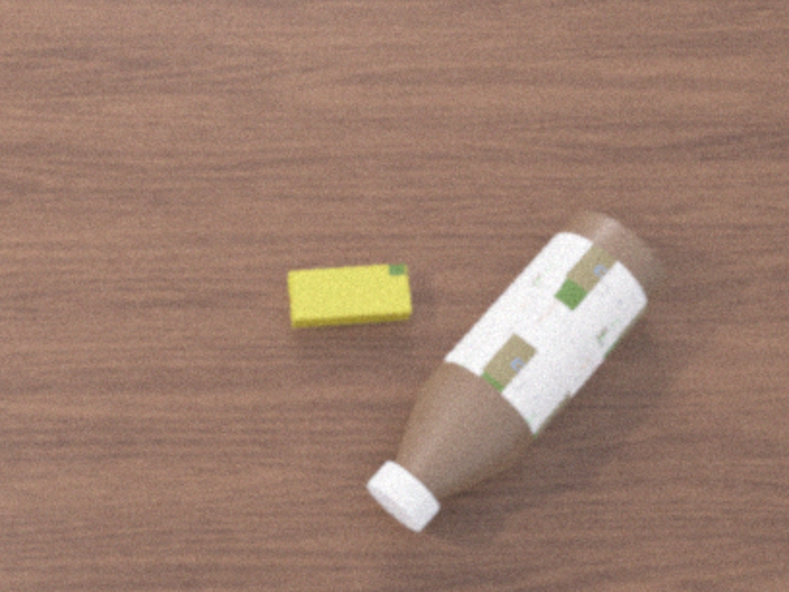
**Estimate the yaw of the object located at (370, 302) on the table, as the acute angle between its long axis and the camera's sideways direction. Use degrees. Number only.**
6

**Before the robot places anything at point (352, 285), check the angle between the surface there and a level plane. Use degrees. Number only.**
0

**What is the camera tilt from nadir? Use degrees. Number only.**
17

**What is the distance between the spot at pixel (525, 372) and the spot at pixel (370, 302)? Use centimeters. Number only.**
8

